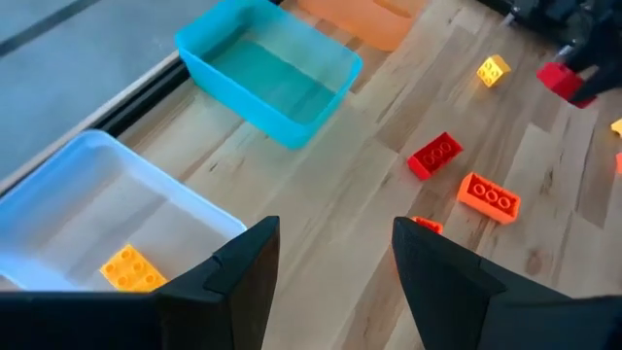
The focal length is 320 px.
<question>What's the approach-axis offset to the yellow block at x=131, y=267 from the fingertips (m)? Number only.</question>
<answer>0.139</answer>
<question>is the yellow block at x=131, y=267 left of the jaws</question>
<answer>Yes</answer>
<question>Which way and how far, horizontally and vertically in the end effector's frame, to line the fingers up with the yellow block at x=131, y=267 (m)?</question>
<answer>0.173 left, 0.116 down</answer>
